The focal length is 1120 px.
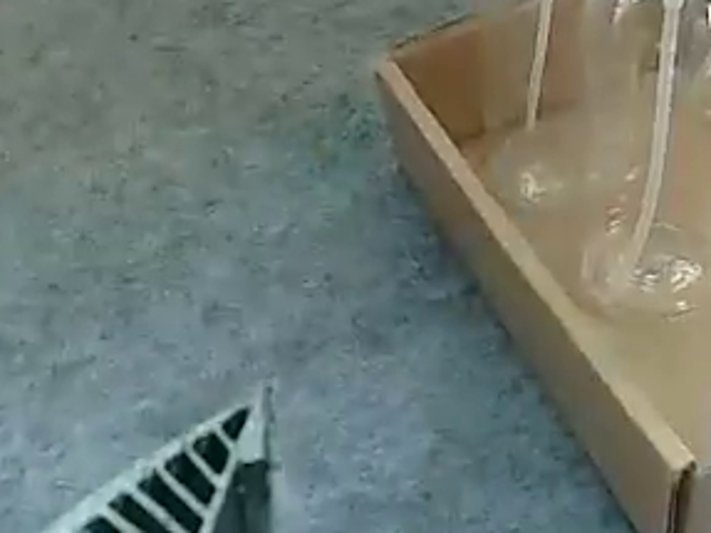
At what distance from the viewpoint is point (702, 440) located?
26.6cm

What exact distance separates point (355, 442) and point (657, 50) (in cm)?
11.8

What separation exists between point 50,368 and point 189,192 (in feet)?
0.242

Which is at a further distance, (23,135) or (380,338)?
(23,135)

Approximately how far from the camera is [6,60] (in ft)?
1.353

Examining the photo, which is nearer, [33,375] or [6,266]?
[33,375]

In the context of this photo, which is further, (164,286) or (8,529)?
(164,286)

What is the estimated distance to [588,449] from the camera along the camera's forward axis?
264 millimetres

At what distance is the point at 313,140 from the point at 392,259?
0.060 m

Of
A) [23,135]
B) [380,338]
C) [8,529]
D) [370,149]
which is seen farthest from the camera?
[23,135]

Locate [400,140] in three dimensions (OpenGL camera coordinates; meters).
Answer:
(0.013, 0.036, -0.323)

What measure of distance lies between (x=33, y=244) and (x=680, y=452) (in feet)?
0.690

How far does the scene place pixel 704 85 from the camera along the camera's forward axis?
0.795 ft

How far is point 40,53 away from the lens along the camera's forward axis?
0.413m

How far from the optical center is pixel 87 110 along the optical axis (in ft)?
1.267

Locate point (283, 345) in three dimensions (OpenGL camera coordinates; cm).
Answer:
(-2.0, -2.2, -30.4)

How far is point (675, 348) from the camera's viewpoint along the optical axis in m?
0.284

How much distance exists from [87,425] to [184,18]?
0.587 ft

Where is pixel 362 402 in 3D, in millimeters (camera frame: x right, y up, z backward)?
(2, -35, -288)

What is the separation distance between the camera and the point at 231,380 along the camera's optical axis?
29.9cm

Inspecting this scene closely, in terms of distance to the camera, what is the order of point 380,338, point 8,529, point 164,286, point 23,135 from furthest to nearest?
1. point 23,135
2. point 164,286
3. point 380,338
4. point 8,529

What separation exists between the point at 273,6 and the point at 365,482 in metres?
0.205

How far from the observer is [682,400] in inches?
10.80
